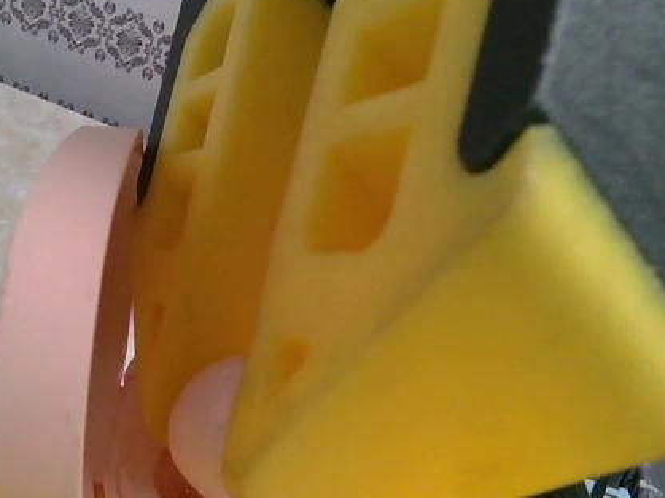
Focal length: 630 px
Input: I'd like the distance from the camera to the spot at pixel (363, 424).
Output: 4.9 cm
Input: Which one is more in the foreground, the spot at pixel (61, 59) or the spot at pixel (164, 344)?
Output: the spot at pixel (164, 344)
Input: Range to the spot at pixel (140, 387)?
Output: 7.2 cm
Input: How long would a straight line from the spot at pixel (164, 344) to the spot at pixel (116, 137) be?
Output: 2.4 cm
